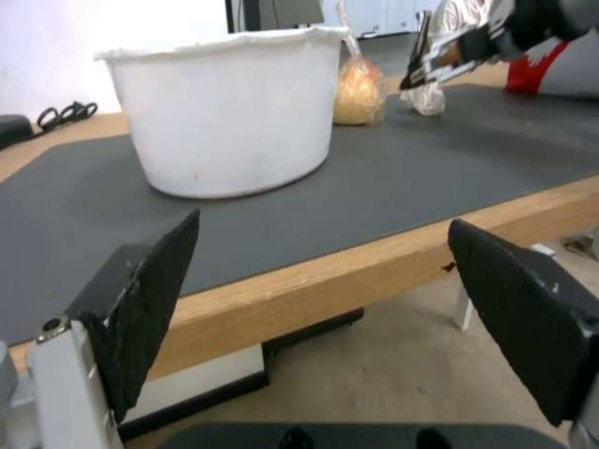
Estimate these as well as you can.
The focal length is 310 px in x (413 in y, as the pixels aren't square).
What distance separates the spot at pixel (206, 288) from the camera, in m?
0.166 meters, roughly.
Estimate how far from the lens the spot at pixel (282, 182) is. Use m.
0.256 meters or so.
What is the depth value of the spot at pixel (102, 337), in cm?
Approximately 7.1 centimeters.
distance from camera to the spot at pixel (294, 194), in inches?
Depth: 9.8 inches.
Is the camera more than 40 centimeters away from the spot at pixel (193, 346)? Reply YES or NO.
NO
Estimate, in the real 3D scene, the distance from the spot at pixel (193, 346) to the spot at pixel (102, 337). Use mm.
My estimate is 94 millimeters.
